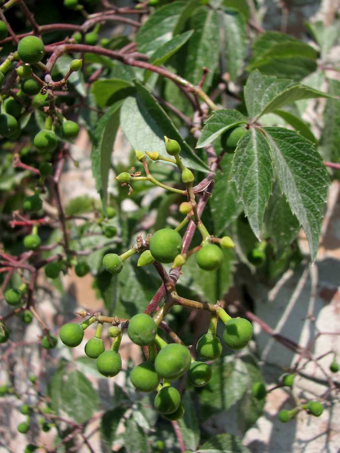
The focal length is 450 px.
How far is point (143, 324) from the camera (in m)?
0.089
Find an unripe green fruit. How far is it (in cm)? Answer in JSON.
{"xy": [173, 361], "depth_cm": 8.8}
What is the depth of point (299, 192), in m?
0.121
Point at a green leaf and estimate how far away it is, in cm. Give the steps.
Location: (300, 180)
Endpoints: (283, 128), (313, 262)
Apparent size = √((313 − 283)² + (262 − 128)²) = 137 px
Real size ≈ 3.7 cm
Distance = focal length × real size ÷ apparent size = 450 × 3.7 ÷ 137 = 12.2 cm
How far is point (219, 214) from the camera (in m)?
0.143
